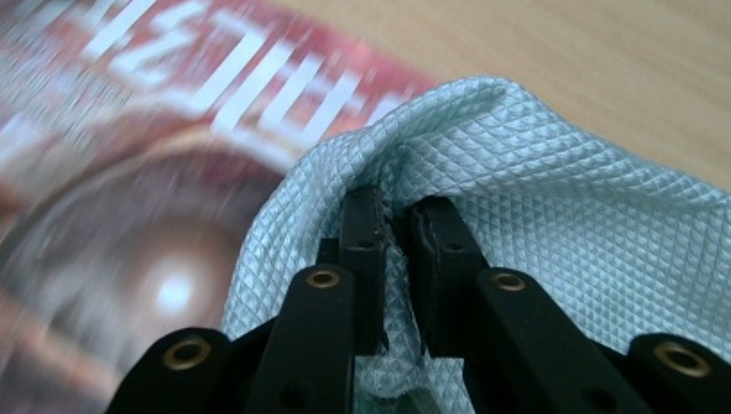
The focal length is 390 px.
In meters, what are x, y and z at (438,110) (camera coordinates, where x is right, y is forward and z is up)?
(0.017, 0.093, 0.023)

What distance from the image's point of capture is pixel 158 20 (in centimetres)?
14.2

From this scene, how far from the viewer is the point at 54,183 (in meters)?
0.12

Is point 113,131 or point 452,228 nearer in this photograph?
point 452,228

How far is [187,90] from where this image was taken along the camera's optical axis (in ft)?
0.44

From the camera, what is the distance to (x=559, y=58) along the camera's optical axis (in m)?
0.15

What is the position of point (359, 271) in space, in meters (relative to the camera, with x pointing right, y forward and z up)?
(-0.001, 0.077, -0.013)

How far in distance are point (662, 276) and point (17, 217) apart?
0.19 meters

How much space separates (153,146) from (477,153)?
0.349ft

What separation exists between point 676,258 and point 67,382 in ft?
0.56

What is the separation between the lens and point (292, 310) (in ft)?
0.21

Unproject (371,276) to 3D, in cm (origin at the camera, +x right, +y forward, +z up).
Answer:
(0.1, 7.7, -1.4)

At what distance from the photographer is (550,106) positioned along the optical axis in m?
0.14

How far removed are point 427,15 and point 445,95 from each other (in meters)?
0.08

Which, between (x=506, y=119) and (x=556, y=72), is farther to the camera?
(x=556, y=72)

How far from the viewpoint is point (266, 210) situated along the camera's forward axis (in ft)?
0.32

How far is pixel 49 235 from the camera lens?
0.395 ft

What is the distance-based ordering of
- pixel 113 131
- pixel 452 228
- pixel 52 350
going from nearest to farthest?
pixel 452 228 < pixel 52 350 < pixel 113 131

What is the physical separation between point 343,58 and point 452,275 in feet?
0.33

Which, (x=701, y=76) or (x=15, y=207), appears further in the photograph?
(x=701, y=76)

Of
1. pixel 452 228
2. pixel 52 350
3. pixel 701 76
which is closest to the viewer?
pixel 452 228

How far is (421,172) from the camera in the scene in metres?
0.10

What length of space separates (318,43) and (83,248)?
0.11 meters
